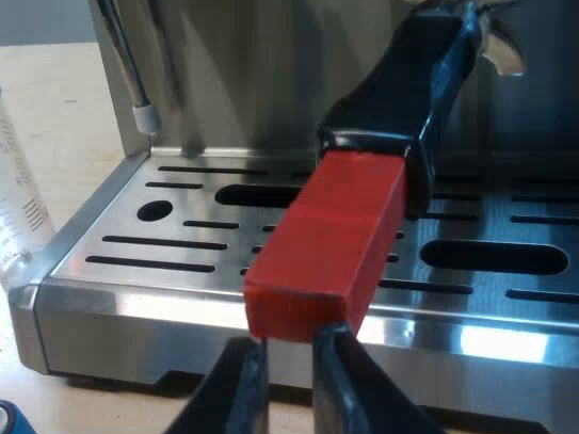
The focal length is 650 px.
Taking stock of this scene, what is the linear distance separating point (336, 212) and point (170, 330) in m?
0.16

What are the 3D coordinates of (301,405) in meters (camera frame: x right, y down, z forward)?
(0.005, 0.084, 0.290)

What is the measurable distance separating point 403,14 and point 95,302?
7.49 inches

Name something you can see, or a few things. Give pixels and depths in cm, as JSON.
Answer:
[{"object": "steam wand", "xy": [125, 59], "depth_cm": 33.8}, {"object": "slotted drip tray", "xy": [146, 245], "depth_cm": 31.0}, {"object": "espresso machine", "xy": [252, 47], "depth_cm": 33.3}, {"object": "handle", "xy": [411, 79], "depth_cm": 17.7}]

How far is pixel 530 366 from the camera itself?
230 millimetres

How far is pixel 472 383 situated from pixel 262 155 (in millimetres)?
176

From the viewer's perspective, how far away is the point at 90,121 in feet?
1.88

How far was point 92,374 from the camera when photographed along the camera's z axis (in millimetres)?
301

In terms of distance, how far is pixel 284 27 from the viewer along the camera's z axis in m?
0.32

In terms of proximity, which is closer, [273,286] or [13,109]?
[273,286]

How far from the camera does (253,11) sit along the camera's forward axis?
32.2 cm

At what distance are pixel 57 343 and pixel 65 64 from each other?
1.559 ft

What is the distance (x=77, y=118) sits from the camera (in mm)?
579

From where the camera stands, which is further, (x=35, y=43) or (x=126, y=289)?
(x=35, y=43)

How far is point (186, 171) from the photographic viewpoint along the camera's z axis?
363 millimetres

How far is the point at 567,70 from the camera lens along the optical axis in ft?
0.97

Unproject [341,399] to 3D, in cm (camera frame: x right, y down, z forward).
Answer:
(0.7, 2.5, 8.9)
